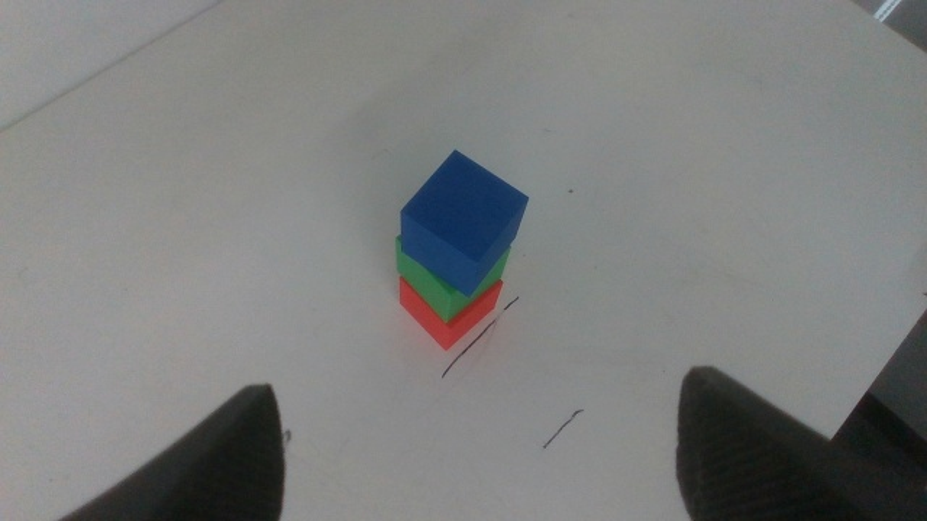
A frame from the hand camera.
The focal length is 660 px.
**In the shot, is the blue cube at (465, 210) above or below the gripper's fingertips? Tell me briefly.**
The blue cube at (465, 210) appears above the gripper's fingertips in the shot.

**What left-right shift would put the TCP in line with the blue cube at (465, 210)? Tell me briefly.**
Approximately 0.2 centimetres left.

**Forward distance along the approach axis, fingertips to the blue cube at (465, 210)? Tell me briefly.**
23.5 centimetres forward.

